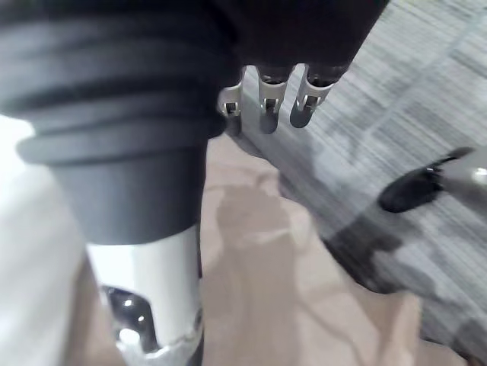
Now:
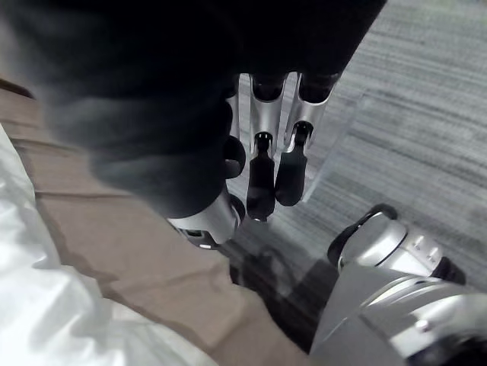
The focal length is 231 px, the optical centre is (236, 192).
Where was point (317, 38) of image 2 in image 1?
on the gripper
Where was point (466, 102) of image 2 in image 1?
out of view
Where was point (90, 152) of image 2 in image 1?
on the gripper
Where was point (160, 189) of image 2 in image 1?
on the gripper
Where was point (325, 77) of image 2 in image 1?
on the gripper
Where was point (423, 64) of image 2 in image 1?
out of view
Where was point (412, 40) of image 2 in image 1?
out of view
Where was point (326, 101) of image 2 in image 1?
on the gripper
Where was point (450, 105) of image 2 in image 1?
out of view
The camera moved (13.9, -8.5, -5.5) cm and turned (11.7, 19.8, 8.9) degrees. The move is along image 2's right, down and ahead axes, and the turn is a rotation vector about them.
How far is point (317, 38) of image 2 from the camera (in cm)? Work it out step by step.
Match in image 1: it moves with the camera, so can't triangulate
Depth ≈ 6.5 cm
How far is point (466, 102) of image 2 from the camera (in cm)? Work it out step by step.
Match in image 1: out of view, so can't triangulate
Depth ≈ 47.9 cm
